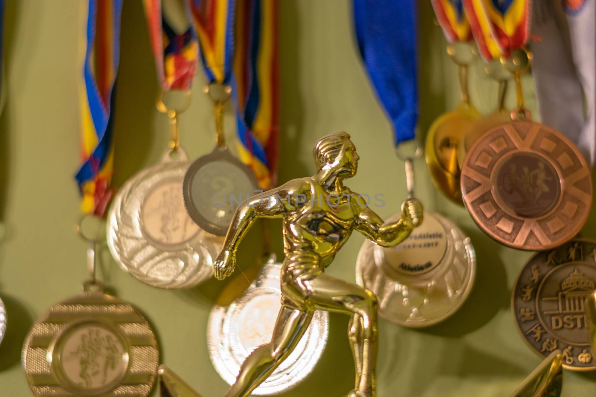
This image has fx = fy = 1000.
Prompt: What's the range from the camera to the gold metal ring at pixel (173, 110)? A rough figure will do.
Response: about 16 inches

Prompt: How far back from the lens is the medal center disc at pixel (417, 250)? A rough figure will do.
Response: about 15 inches

Prompt: Are the camera and the gold medal at pixel (452, 131) separated by more than 20 inches? (Y/N)
Response: N

Prompt: distance from camera to the circular medal ring at pixel (160, 229)? A rough figure will do.
Response: about 16 inches

Prompt: How far does point (266, 249) lie from the point of view of this shot? A rough figure will do.
Response: about 16 inches

Prompt: depth of point (236, 124)
A rough figure will do.
Response: about 16 inches

Prompt: Calculate the distance from the gold medal at pixel (452, 131) to the medal center disc at pixel (417, 250). A rough figure will do.
Response: about 2 inches

